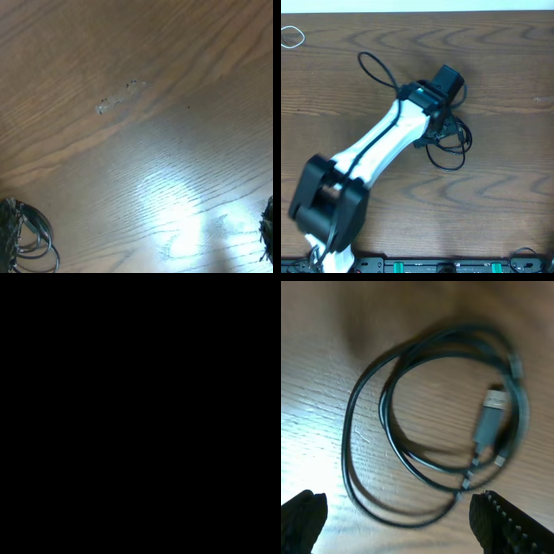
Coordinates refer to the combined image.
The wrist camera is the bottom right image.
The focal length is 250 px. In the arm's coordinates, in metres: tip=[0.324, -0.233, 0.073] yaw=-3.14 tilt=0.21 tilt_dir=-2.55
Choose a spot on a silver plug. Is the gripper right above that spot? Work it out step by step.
Silver plug: at (487, 429)
Going straight down, the gripper lands at: (377, 428)
Error right in the picture ≈ 0.078 m
Error up in the picture ≈ -0.002 m
Picture right, in the arm's axes = (cos(yaw), sin(yaw)) = (cos(-3.14), sin(-3.14)) = (-1.000, -0.002)
Picture up, in the arm's axes = (-sin(yaw), cos(yaw)) = (0.002, -1.000)
Move = error right × picture right + error up × picture up = 0.078 × (-1.000, -0.002) + (-0.002) × (0.002, -1.000) = (-0.078, 0.002) m
New position = tip + move = (0.324, -0.233) + (-0.078, 0.002) = (0.246, -0.231) m
Distance to move = √((-0.078)² + 0.002²) = 0.078 m
Lined up (within 0.02 m)? 0.078 ≥ 0.02, so no
